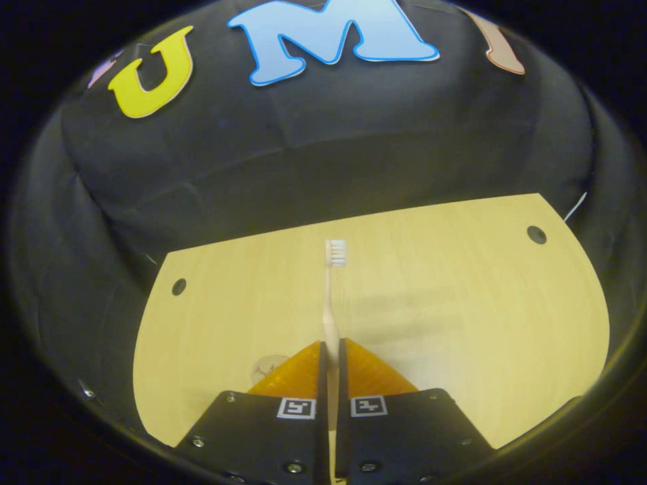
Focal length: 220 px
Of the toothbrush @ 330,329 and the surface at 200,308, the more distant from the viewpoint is the surface at 200,308.
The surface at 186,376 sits 11.0 in from the camera.
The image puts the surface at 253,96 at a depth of 13.3 in.
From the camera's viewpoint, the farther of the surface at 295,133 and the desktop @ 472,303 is the surface at 295,133.
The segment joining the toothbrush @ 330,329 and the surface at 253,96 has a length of 19.2 in.
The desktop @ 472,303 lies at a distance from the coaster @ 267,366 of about 13.6 in.
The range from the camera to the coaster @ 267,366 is 10.9 in.
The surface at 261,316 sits 14.0 in from the camera.
